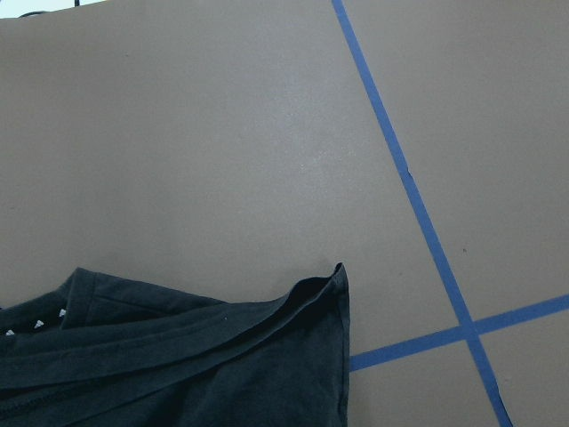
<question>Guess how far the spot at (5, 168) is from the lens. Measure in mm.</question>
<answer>350 mm, roughly.</answer>
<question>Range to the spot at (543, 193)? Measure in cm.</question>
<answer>Maybe 34 cm.</answer>
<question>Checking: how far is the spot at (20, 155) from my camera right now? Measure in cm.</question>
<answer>I'd say 35 cm.</answer>
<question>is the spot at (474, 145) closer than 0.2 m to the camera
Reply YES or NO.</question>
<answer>NO</answer>
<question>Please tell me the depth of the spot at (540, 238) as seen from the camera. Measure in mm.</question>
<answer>Roughly 323 mm from the viewpoint.</answer>
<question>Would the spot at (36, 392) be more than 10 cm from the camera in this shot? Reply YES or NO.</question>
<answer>YES</answer>
